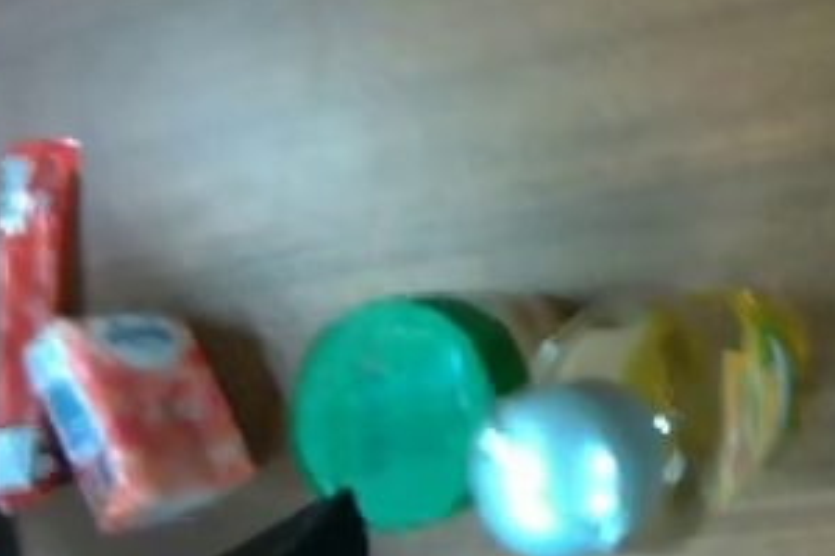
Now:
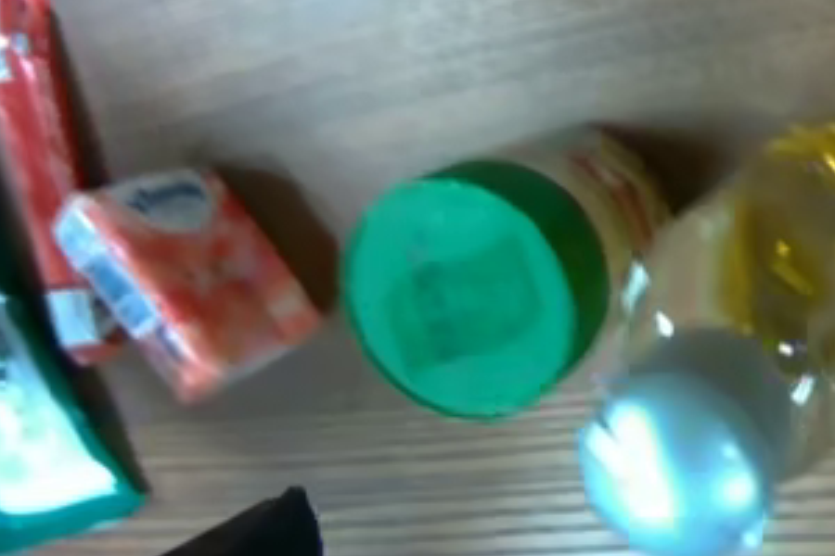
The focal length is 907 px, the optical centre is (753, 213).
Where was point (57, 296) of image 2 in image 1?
[0, 435]
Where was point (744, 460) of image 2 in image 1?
[611, 458]
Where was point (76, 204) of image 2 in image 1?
[53, 329]
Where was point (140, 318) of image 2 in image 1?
[83, 441]
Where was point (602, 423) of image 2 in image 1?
[498, 428]
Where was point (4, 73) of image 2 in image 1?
[18, 224]
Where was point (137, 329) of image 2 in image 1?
[77, 452]
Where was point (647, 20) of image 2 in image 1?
[596, 207]
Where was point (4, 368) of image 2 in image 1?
out of view
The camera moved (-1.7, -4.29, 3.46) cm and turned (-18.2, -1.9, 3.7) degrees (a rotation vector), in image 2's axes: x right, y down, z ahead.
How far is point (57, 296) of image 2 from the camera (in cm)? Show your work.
In image 1: (0, 435)
Lens distortion: too large to triangulate
Depth ≈ 35.1 cm
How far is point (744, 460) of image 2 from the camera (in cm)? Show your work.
In image 1: (611, 458)
Lens distortion: small
Corrected for the turn = (611, 458) rotated by (18.2, 1.9, -3.7) degrees = (653, 171)
Disparity in y = 171 - 460 = -289 px
Pixels from centre = 171 - 213 = -42 px
Depth = (focal length * move down - pixels from centre * move ahead) / disparity = (907 * (-4.29) - (-42) * 3.46) / (-289) = (-3891.03 - (-145.32)) / (-289) = -3745.71 / (-289) = 13.0 cm
